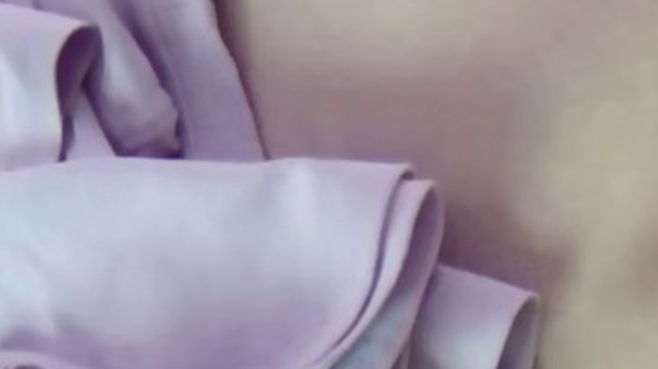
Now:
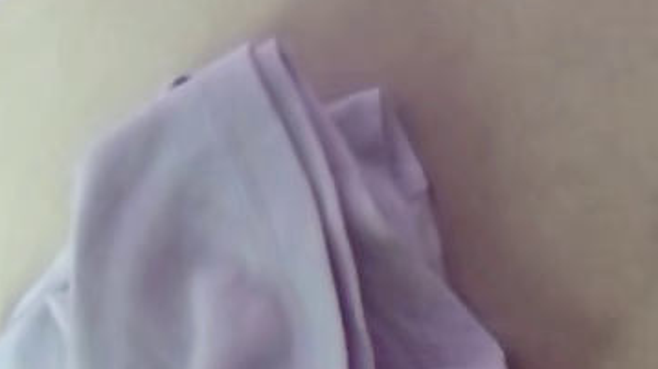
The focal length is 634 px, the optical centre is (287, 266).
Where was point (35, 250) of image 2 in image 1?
out of view
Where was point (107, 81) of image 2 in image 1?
out of view
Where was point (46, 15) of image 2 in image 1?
out of view
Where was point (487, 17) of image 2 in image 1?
out of view
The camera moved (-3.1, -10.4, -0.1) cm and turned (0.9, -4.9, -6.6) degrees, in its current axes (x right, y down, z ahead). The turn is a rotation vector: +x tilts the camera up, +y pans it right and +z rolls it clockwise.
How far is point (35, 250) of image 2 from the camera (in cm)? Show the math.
Same point in image 1: out of view, so can't triangulate
Depth by eye ~ 30.5 cm
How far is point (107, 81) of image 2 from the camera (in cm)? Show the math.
Same point in image 1: out of view, so can't triangulate
Depth by eye ~ 25.1 cm
